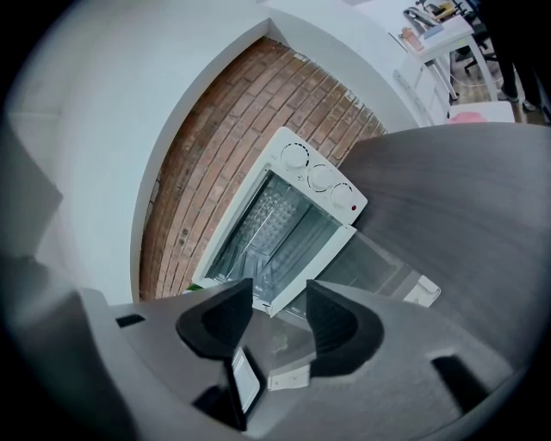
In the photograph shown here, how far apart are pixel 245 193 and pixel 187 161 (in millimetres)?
479

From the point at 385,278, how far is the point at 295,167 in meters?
0.253

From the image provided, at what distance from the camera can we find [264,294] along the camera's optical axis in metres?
0.377

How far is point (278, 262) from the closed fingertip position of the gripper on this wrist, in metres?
0.458

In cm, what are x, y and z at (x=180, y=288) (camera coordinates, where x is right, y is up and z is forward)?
(-66.2, -47.8, 69.9)

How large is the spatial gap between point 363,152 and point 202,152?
66.0 centimetres

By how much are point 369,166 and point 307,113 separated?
356mm

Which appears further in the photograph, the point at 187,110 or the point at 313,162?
the point at 187,110

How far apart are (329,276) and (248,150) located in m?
0.540

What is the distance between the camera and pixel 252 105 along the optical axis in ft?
1.458

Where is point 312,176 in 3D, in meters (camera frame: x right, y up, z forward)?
(0.066, 0.078, 0.232)

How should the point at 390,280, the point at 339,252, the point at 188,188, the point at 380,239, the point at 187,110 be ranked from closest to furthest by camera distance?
the point at 390,280 → the point at 380,239 → the point at 339,252 → the point at 187,110 → the point at 188,188

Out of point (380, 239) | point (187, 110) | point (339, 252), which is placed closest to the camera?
point (380, 239)

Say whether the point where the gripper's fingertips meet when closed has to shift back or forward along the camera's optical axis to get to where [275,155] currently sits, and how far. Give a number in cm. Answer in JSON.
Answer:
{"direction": "forward", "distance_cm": 11.1}

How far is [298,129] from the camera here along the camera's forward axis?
1.613 ft

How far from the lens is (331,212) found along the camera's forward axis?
267 millimetres

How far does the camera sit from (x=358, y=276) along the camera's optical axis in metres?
0.223

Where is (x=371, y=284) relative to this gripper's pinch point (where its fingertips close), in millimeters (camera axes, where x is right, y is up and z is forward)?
(178, -69, 85)

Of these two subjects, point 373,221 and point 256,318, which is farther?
point 256,318

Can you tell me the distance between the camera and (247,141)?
0.494 meters

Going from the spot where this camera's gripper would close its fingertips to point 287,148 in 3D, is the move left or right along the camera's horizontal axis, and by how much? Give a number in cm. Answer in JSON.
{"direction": "right", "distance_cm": 2.5}

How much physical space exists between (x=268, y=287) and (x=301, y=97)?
0.779 meters

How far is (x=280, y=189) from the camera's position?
1.603ft

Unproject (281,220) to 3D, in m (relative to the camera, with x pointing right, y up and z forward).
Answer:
(0.017, -0.009, 0.528)

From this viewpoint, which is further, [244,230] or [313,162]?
[244,230]

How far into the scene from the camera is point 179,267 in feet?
2.131

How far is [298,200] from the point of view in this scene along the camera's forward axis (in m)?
0.504
